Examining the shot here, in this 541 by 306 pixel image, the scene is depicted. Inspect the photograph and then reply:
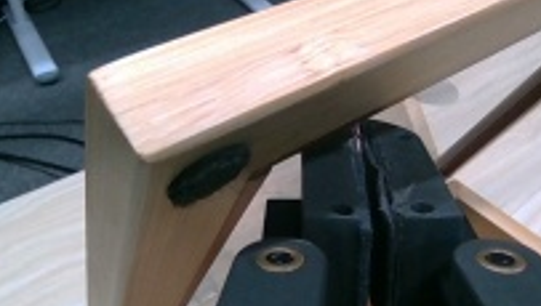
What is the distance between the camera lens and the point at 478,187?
0.453 meters

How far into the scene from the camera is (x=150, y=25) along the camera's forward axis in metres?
2.003

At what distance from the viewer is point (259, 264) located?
7.1 cm

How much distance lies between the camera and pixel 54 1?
2.143 meters

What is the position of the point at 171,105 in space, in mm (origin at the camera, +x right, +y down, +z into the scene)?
(-12, -6, 71)

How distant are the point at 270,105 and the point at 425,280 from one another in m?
0.032

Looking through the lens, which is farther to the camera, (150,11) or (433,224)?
(150,11)

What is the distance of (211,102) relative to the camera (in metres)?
0.072

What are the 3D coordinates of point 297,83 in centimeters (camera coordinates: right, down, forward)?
(0.4, -0.9, 7.5)

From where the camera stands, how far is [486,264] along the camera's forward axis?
0.229 feet

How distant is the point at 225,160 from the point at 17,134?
1605 millimetres

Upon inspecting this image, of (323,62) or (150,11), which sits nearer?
(323,62)

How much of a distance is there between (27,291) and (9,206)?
3.44 inches

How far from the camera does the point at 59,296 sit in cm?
38.3

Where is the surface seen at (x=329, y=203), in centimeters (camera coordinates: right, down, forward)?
(0.8, 0.7, 8.1)

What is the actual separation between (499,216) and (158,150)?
0.978 feet

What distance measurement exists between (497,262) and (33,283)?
376 mm

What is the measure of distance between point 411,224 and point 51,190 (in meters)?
0.427

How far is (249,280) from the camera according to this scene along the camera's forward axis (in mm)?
68

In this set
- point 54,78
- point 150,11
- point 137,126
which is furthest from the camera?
point 150,11

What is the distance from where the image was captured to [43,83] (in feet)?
5.654

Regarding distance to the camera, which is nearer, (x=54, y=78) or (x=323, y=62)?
(x=323, y=62)

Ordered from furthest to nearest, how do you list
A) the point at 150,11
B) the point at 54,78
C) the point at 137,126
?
the point at 150,11 → the point at 54,78 → the point at 137,126
